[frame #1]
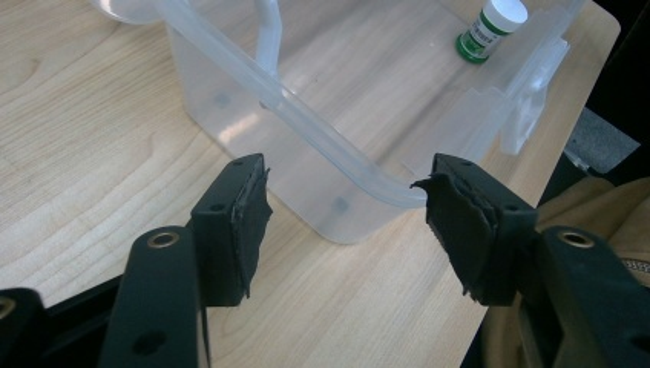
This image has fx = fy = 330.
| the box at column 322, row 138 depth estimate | 14.2cm |
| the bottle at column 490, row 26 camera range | 30.9cm |
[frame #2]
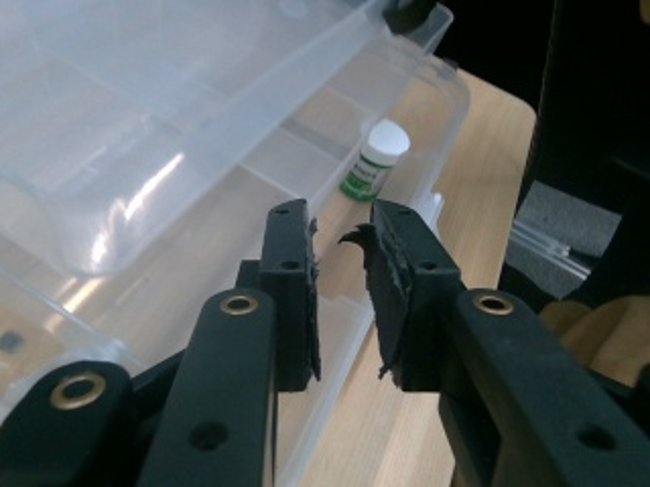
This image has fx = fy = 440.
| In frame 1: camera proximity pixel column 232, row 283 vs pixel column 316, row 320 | pixel column 232, row 283 |
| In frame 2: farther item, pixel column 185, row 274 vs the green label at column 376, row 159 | the green label at column 376, row 159 |
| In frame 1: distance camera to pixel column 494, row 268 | 7.9cm |
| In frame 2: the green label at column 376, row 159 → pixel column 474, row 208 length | 12.5cm |
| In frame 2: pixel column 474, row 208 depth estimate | 39.9cm |
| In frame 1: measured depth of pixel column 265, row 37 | 14.2cm |
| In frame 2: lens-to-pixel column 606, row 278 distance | 47.8cm |
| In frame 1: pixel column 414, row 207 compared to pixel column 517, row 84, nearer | pixel column 414, row 207 |
